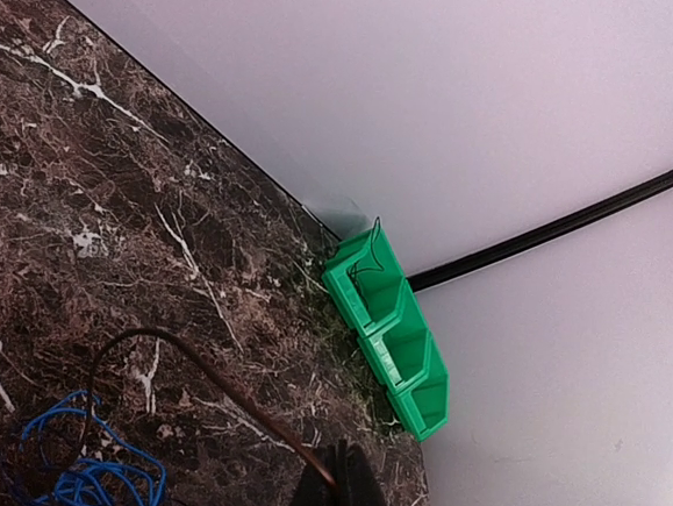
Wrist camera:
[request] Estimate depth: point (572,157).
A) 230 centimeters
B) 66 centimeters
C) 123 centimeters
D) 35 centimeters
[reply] B)
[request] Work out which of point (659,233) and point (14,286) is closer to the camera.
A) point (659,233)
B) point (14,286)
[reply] B)
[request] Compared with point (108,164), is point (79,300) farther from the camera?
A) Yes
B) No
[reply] B)
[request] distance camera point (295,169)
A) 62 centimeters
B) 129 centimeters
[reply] A)
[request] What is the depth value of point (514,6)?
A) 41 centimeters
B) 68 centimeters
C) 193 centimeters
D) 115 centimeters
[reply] A)
